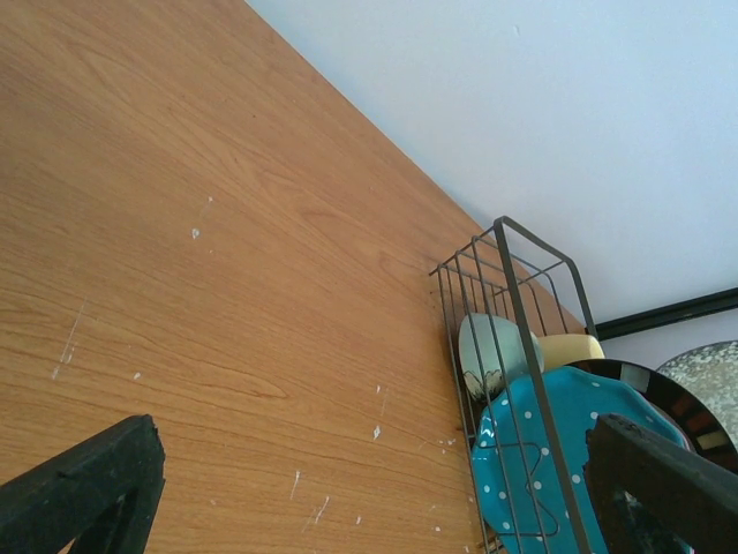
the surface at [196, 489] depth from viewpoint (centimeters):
26
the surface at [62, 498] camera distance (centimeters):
7
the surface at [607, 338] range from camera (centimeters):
101
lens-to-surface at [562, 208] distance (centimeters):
70
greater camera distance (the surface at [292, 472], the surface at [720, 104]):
surface at [720, 104]
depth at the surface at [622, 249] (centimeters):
78
